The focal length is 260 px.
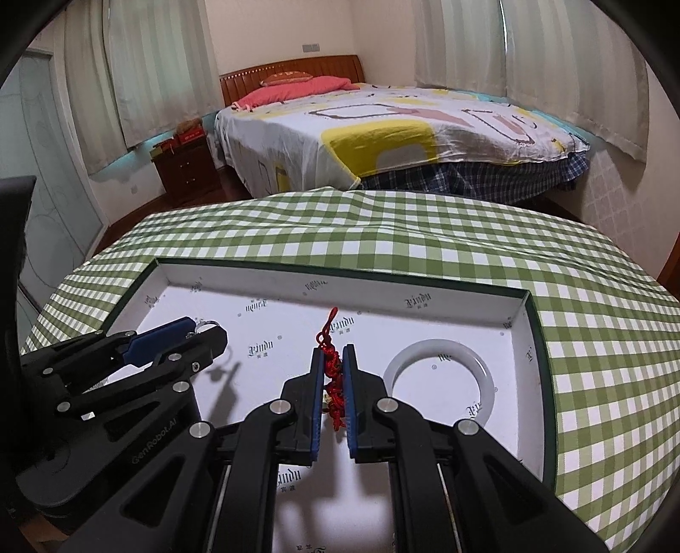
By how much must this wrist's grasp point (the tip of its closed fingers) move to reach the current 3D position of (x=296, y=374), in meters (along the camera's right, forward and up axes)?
(-0.023, 0.030, -0.016)

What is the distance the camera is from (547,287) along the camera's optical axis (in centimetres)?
17.1

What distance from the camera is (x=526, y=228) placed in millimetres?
271

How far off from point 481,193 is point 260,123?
0.612 metres

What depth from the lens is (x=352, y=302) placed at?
185mm

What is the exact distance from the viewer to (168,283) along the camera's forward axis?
0.796 ft

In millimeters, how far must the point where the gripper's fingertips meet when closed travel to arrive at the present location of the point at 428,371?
62

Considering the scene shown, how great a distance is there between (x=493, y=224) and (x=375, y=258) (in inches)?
7.70

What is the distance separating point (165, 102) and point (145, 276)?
222.6 cm

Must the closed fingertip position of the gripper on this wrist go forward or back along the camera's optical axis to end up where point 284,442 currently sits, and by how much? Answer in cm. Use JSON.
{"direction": "back", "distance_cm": 6.4}

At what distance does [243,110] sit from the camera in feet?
4.560

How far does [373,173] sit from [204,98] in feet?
6.860

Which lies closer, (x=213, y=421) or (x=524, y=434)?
(x=524, y=434)

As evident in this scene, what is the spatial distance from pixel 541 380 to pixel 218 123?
2.192 metres

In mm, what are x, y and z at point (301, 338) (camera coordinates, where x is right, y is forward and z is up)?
(-20, 177, -32)

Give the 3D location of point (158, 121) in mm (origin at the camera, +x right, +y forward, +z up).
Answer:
(-1410, 1426, 1386)

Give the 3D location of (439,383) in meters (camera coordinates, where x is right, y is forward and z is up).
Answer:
(0.065, 0.140, -0.055)

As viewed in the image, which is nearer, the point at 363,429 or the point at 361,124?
the point at 363,429

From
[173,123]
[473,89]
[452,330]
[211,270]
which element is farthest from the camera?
[173,123]

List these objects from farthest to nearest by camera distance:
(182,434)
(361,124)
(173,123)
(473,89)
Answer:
(173,123) → (473,89) → (361,124) → (182,434)

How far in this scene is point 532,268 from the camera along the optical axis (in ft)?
0.602

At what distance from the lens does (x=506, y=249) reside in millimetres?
222

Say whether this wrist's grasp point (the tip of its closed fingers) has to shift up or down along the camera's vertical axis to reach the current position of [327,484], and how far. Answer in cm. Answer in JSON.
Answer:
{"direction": "down", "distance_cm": 6.4}

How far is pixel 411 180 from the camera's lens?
16.68 inches

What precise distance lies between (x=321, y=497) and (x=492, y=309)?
6.16 inches

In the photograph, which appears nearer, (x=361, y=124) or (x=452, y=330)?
(x=452, y=330)

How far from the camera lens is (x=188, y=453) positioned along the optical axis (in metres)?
0.051
